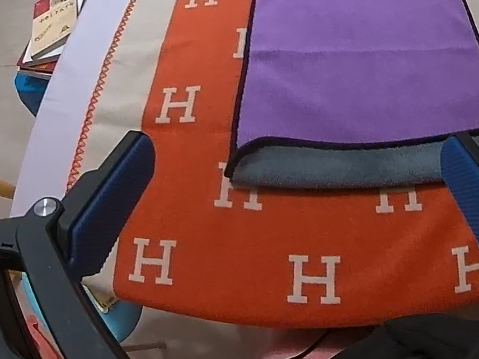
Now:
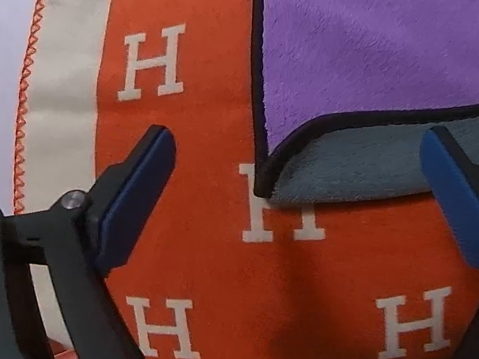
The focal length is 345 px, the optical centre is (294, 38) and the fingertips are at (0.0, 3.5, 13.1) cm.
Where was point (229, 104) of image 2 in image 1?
[219, 130]
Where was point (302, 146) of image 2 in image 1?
[251, 151]
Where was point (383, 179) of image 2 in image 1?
[296, 176]
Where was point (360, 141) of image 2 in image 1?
[285, 154]
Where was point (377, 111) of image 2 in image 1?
[297, 139]
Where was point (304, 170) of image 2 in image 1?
[251, 165]
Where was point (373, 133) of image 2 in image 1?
[293, 150]
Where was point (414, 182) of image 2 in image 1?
[317, 182]
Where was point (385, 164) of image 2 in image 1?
[299, 169]
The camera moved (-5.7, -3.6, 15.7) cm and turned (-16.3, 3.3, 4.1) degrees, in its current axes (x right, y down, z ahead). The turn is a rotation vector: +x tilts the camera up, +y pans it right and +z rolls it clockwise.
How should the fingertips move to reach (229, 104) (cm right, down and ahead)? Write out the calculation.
In image 1: (219, 130)
Lens distortion: too large to triangulate
Depth ≈ 20.0 cm
Right of the camera ≈ -3.8 cm
Down from the camera ≈ 4.0 cm
Offset = (right, down, depth) - fingertips = (-3.8, 4.0, 20.0) - (0.0, 3.5, 13.1) = (-3.8, 0.5, 6.9) cm
Between the fingers? no
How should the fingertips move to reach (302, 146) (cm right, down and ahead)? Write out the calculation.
In image 1: (251, 151)
Lens distortion: small
Corrected for the turn = (251, 151) rotated by (16.3, -3.3, -4.1) degrees = (238, 53)
Shift in y = 53 - 146 = -93 px
Pixels from centre = 53 - 38 = 15 px
Depth = (focal length × move down - pixels from centre × move ahead) / shift = (345 × (-3.6) - 15 × 15.7) / (-93) = (-1242 - 235.5) / (-93) = -1477.5 / (-93) = 15.9 cm
Right of the camera ≈ 0.4 cm
Down from the camera ≈ 5.2 cm
Offset = (right, down, depth) - fingertips = (0.4, 5.2, 15.9) - (0.0, 3.5, 13.1) = (0.4, 1.7, 2.8) cm
Between the fingers? no
